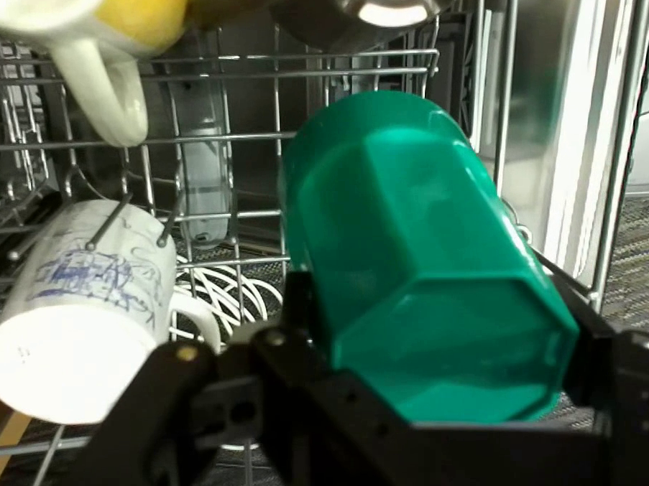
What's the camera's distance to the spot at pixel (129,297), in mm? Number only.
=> 261
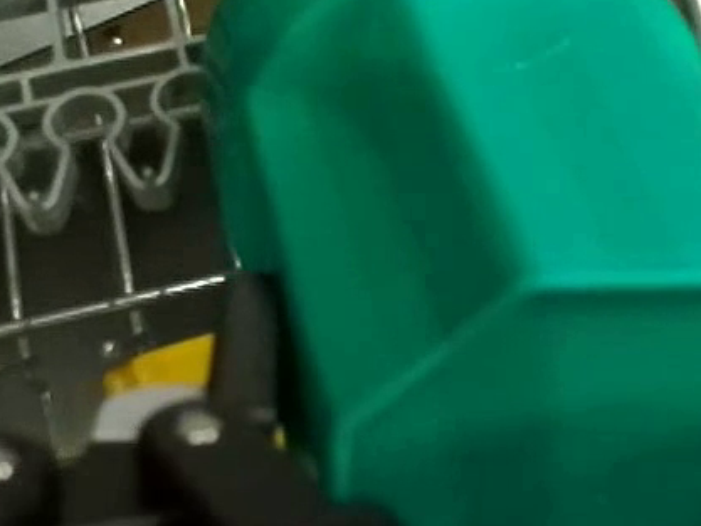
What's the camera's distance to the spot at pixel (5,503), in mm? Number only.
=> 105
